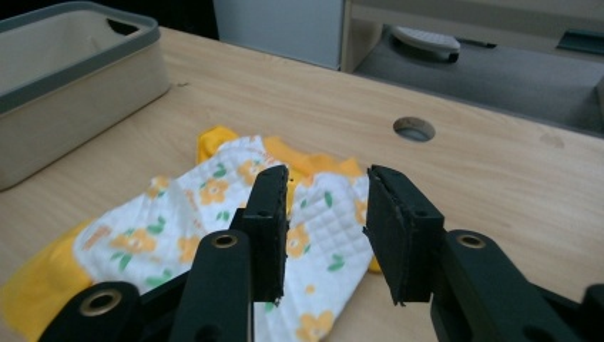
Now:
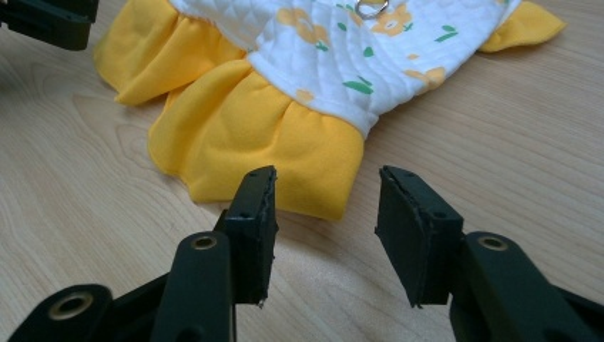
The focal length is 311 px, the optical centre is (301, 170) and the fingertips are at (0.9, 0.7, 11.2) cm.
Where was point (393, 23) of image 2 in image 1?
[295, 241]
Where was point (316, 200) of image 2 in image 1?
out of view
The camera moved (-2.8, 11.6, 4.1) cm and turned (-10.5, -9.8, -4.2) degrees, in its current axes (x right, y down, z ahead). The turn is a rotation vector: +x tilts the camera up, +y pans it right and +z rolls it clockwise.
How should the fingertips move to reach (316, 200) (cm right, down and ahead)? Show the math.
In image 1: out of view, so can't triangulate
Depth by eye ≈ 13.3 cm
Right of the camera = (x - centre x) · depth / focal length = (316 - 301) · 13.3 / 311 = 0.6 cm
Down from the camera = (y - centre y) · depth / focal length = (200 - 170) · 13.3 / 311 = 1.3 cm
From the fingertips = (right, down, depth) - fingertips = (0.6, 1.3, 13.3) - (0.9, 0.7, 11.2) = (-0.3, 0.6, 2.1) cm
If I closed now, would that point be between the fingertips? no
